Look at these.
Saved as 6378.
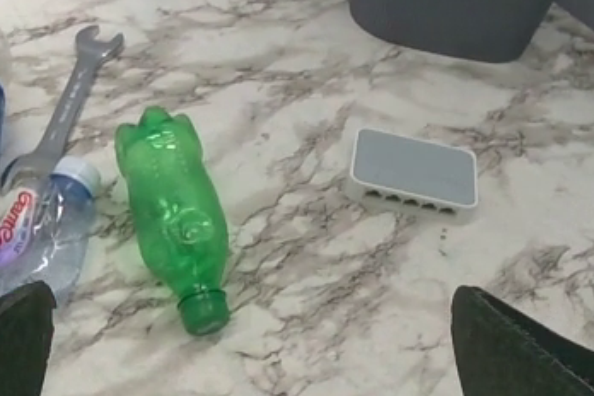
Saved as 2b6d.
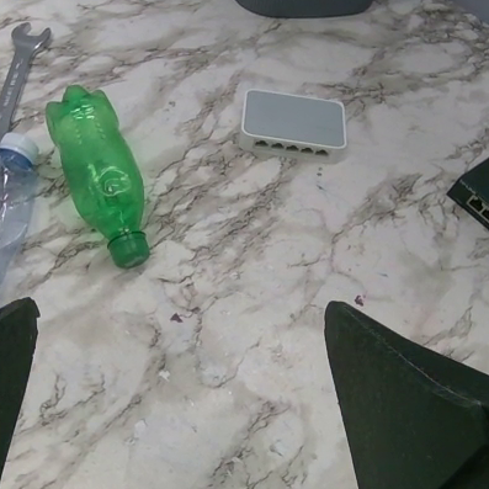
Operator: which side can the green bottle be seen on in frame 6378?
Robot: left
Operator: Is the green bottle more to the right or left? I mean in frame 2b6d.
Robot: left
